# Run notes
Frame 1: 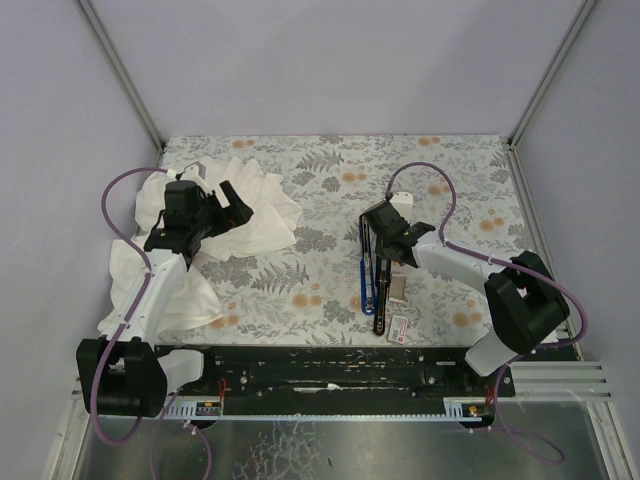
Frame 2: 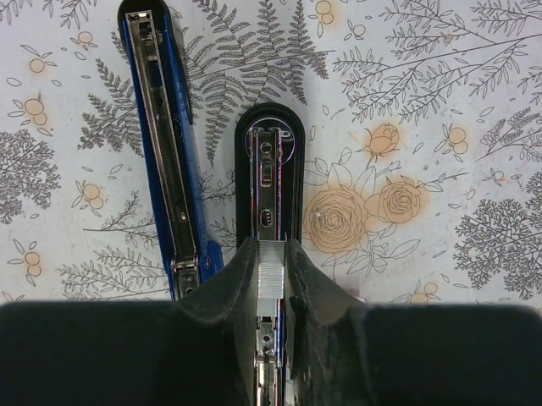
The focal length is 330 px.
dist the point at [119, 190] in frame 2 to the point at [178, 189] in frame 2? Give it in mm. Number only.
51
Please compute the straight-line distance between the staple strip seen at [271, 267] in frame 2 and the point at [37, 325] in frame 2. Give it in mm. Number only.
125
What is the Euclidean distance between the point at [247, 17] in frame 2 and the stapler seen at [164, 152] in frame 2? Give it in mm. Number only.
92
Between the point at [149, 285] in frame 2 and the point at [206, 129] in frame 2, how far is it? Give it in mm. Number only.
107
